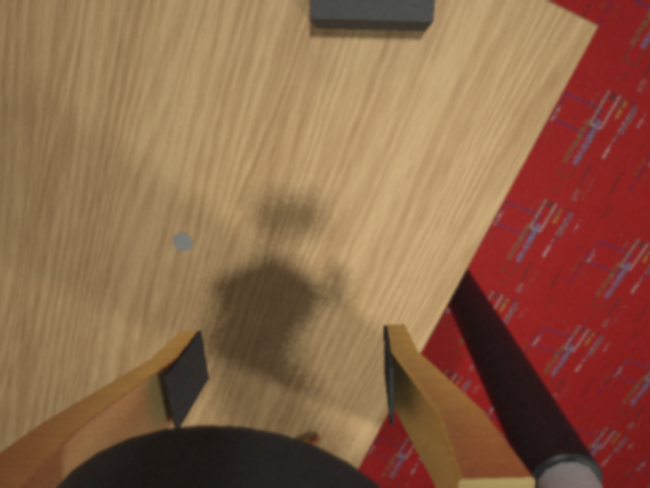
(1) What's the z-distance of pixel (381, 132) from the camera?
Solution: about 0.360 m
(2) From this vantage point, how far off is the coin @ (182, 241)?
Solution: about 0.412 m
(3) How far away does pixel (169, 130) sit from the point where this was shot?
Solution: about 0.379 m
(4) Depth to pixel (16, 129), please.
Solution: about 0.393 m
